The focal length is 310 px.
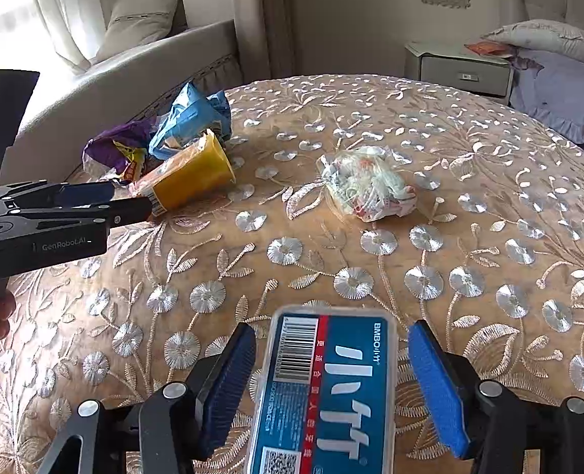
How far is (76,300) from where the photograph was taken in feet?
0.691

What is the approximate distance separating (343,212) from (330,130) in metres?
0.147

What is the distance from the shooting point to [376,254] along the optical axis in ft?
0.653

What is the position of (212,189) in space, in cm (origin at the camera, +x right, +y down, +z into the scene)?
(-7.3, -4.3, 28.1)

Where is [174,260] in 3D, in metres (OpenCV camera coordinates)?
(-0.088, 0.016, 0.223)

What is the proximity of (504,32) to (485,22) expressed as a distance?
1.037 ft

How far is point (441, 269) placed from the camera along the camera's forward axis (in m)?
0.182

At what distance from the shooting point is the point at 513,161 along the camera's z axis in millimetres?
261

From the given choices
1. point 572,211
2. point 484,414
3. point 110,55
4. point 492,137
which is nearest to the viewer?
point 484,414

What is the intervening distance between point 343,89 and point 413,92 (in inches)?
4.21

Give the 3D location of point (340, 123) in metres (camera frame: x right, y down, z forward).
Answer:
(0.055, -0.135, 0.351)

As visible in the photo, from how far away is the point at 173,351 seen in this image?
6.62 inches

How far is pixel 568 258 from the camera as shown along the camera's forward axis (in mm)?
166

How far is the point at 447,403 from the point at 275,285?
0.449ft

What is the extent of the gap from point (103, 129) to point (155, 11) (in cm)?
94.0

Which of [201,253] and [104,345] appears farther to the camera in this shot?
[201,253]

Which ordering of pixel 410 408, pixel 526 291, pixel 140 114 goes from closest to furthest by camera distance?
pixel 410 408 < pixel 526 291 < pixel 140 114

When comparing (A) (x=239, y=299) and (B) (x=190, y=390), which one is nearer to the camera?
(B) (x=190, y=390)

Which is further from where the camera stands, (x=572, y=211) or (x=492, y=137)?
(x=492, y=137)

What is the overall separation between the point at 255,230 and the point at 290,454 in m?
0.167

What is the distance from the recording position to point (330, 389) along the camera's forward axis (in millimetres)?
104

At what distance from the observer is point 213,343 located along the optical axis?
16.9 cm

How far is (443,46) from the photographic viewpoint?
1.224m
